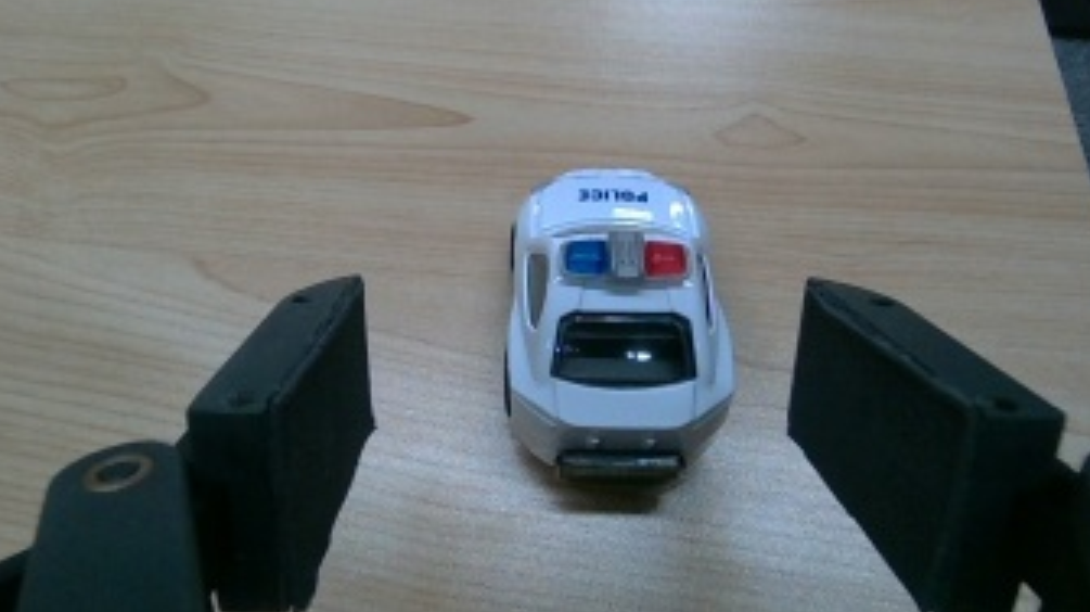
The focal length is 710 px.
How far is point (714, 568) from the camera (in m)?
0.130
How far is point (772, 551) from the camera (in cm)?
13.1
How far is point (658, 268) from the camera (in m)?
0.118
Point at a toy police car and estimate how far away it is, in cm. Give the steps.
Position in the image: (619, 336)
Endpoints: (512, 323), (723, 323)
Apparent size = 723 - 512 = 211 px
True size ≈ 3.7 cm
Distance = focal length * true size / apparent size = 710 * 3.7 / 211 = 12.5 cm
